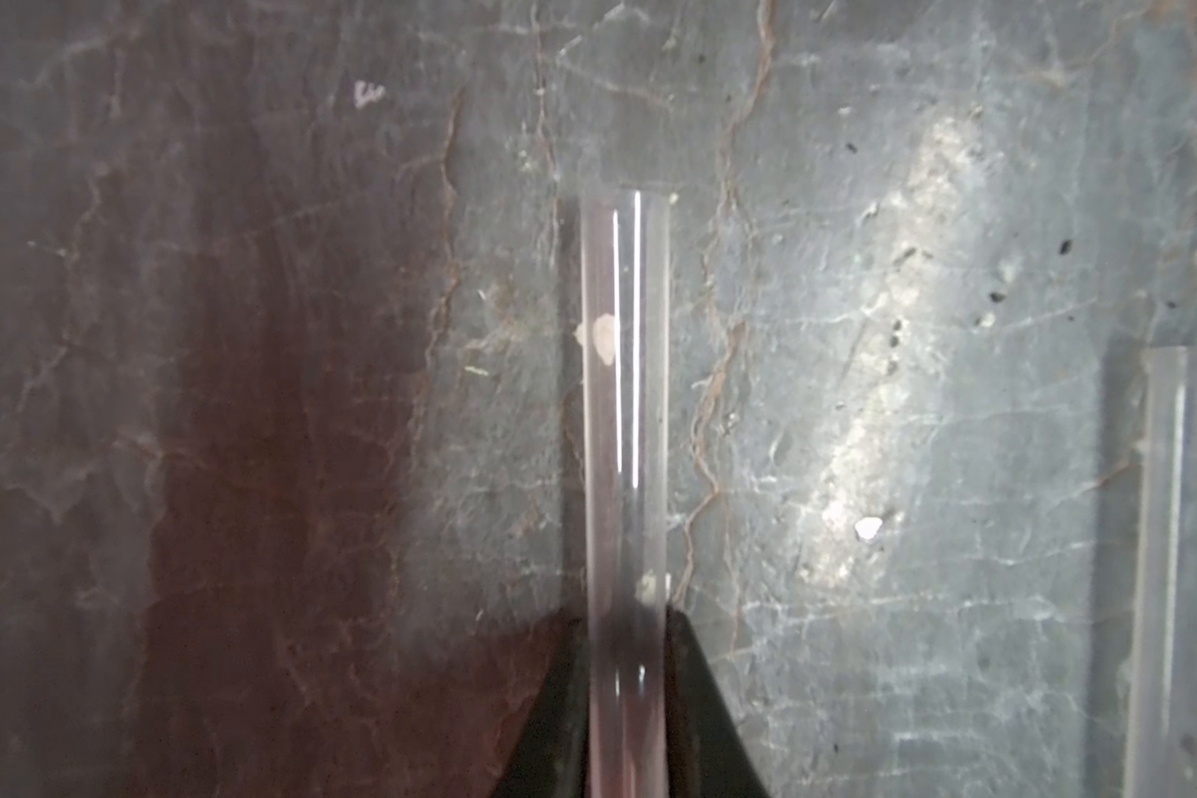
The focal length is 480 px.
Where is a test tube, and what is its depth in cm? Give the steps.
Position in the image: (625, 219)
Endpoints: (586, 494), (665, 494)
Size in the image = 665 − 586 = 79 px
Actual size ≈ 1.6 cm
Depth = focal length × actual size / size in the image = 480 × 1.6 / 79 = 9.7 cm
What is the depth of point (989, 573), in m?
0.095
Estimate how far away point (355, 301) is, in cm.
9.3
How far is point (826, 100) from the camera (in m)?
0.087
